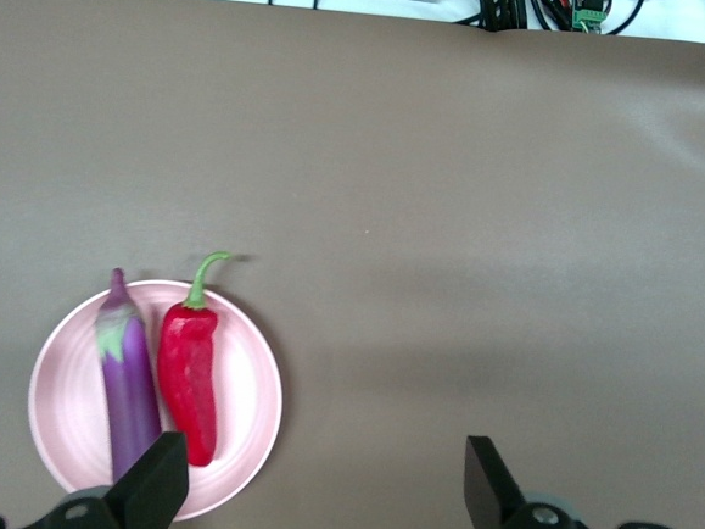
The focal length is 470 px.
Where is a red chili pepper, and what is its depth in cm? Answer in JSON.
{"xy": [186, 352], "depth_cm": 36.6}
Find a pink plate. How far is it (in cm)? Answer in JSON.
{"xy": [67, 404], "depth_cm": 39.0}
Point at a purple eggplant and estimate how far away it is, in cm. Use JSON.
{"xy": [132, 401], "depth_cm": 35.6}
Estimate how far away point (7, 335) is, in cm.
39.4
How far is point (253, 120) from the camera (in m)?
0.410
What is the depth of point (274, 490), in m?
0.416
